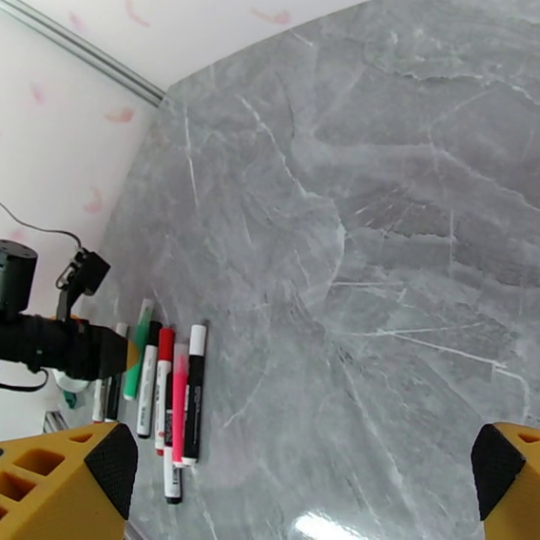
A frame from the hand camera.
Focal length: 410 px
**Question:** Which side would I find the pink pen at (182, 352) on relative to my fingers, left or right?
**Answer:** Left.

**Question:** If we only count the gripper's forward direction, how far is the pink pen at (182, 352) from the fingertips?
**Answer:** 25.6cm.

